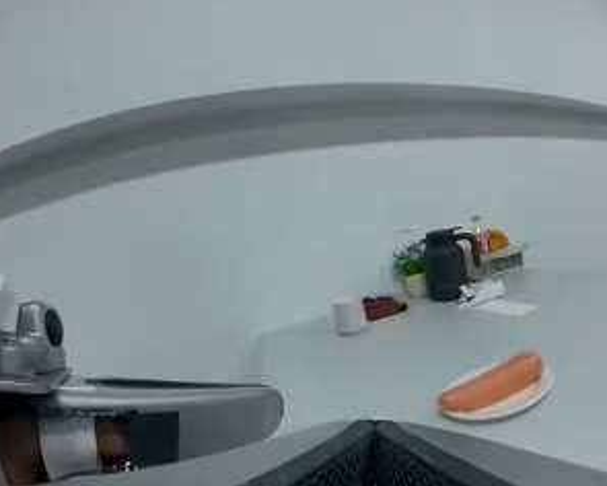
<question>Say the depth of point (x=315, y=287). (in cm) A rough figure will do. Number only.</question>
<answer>104</answer>
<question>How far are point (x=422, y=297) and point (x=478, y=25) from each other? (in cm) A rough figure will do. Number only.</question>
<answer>114</answer>
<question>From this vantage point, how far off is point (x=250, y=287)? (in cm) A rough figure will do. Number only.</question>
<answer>101</answer>
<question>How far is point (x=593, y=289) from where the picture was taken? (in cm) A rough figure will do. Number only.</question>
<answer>59</answer>
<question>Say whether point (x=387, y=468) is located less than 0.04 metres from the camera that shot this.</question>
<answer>nope</answer>
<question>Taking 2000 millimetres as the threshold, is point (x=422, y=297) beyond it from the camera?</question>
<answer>nope</answer>
